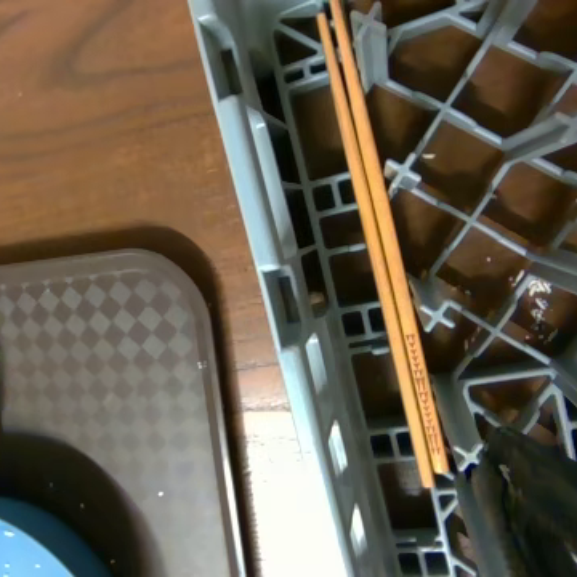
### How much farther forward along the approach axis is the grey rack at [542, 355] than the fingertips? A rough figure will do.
5 inches

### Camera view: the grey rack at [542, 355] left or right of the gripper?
right

